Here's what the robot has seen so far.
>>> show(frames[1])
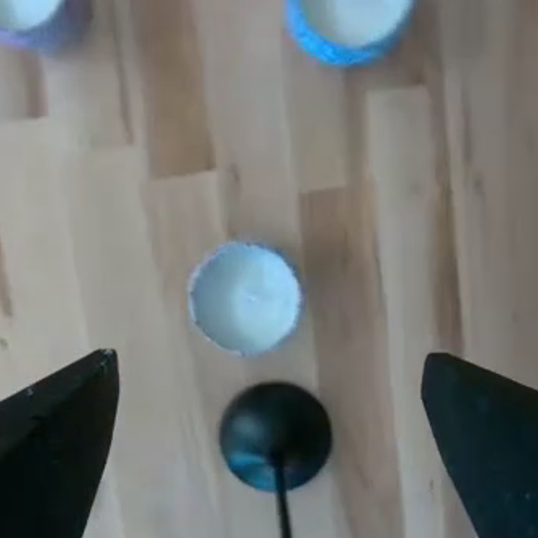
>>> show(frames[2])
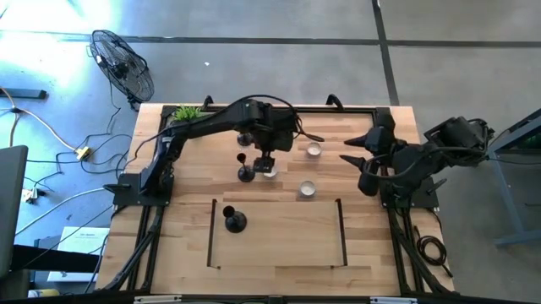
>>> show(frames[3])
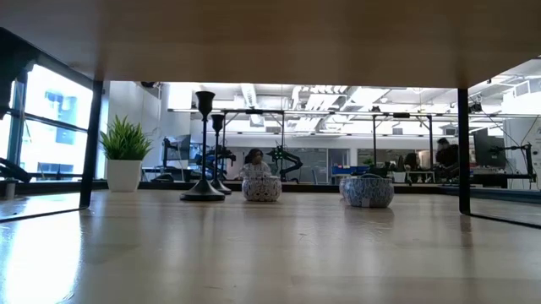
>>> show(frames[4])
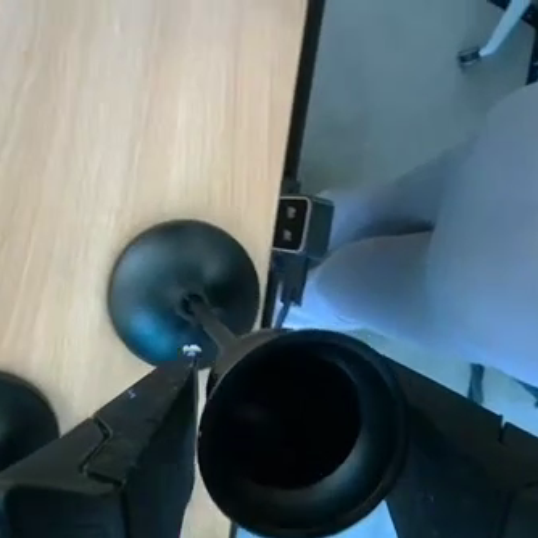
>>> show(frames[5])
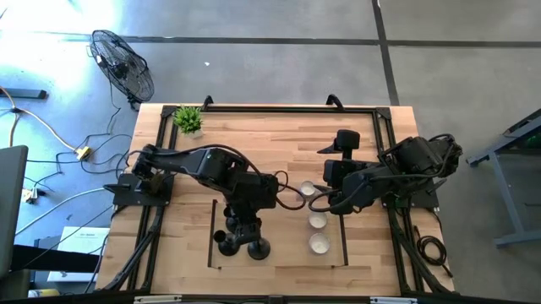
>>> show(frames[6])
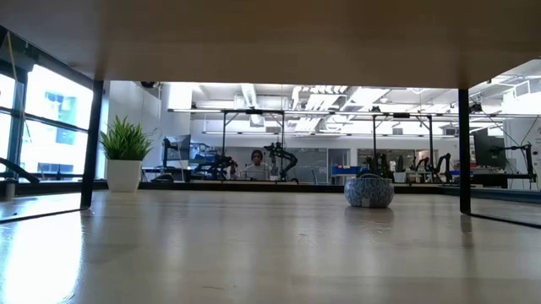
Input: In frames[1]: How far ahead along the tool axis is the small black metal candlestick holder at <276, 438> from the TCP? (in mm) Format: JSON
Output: {"answer_mm": 162}
